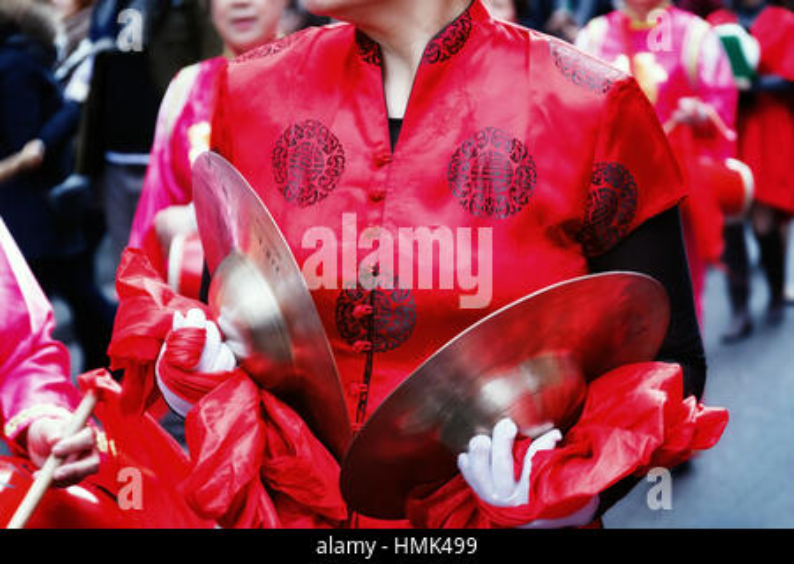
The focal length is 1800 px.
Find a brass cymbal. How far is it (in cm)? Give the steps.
Location: (503, 381)
Endpoints: (341, 483), (659, 286)
Span in pixels = √((659 - 341)² + (483 - 286)²) = 374 px
Physical span ≈ 33.2 cm
Distance = focal length · physical span / span in pixels = 1800 · 33.2 / 374 = 159.8 cm
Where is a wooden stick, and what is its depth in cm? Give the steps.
Location: (52, 466)
Endpoints: (14, 527), (94, 393)
Span in pixels = √((94 - 14)² + (527 - 393)²) = 156 px
Physical span ≈ 15.1 cm
Distance = focal length · physical span / span in pixels = 1800 · 15.1 / 156 = 174.2 cm
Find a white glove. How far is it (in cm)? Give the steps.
Location: (500, 473)
Endpoints: (470, 443), (588, 522)
Span in pixels = √((588 - 470)² + (522 - 443)²) = 142 px
Physical span ≈ 12.8 cm
Distance = focal length · physical span / span in pixels = 1800 · 12.8 / 142 = 162.3 cm
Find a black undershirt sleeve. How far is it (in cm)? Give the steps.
Location: (676, 281)
Endpoints: (643, 224), (701, 397)
Span in pixels = √((701 - 643)² + (397 - 224)²) = 182 px
Physical span ≈ 18.1 cm
Distance = focal length · physical span / span in pixels = 1800 · 18.1 / 182 = 179.0 cm
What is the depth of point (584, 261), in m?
1.78
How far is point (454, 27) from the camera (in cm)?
181.5
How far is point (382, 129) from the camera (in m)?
1.79
